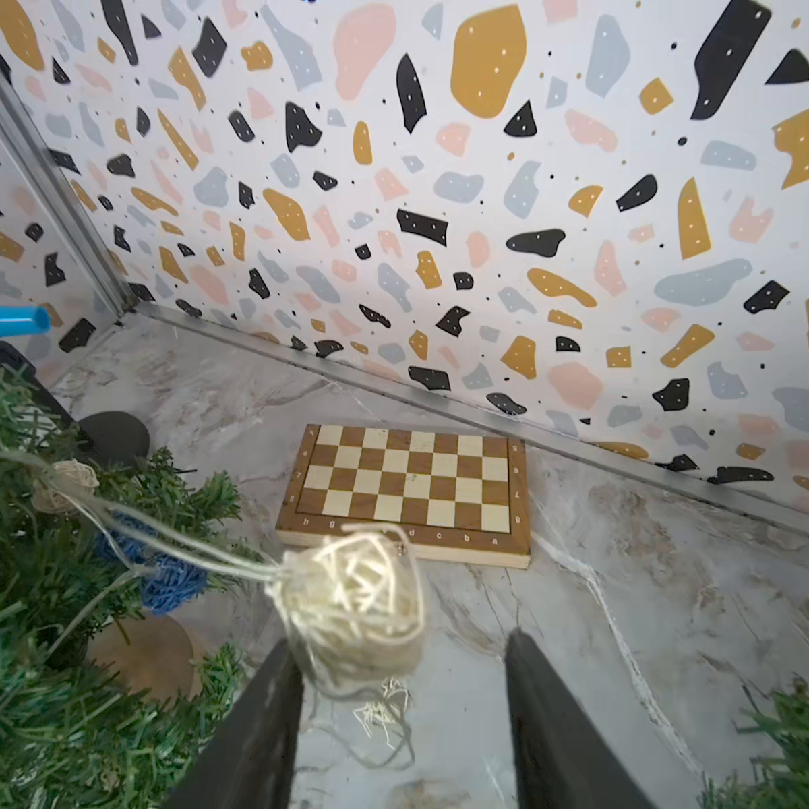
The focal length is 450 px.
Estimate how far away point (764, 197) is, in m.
0.313
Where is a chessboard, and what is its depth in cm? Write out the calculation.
Location: (443, 484)
Edges: (289, 482), (528, 504)
Apparent size = √((528 − 289)² + (504 − 482)²) = 240 px
Real size ≈ 23.9 cm
Distance = focal length × real size ÷ apparent size = 450 × 23.9 ÷ 240 = 44.8 cm
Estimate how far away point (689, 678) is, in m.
0.368
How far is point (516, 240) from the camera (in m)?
0.409
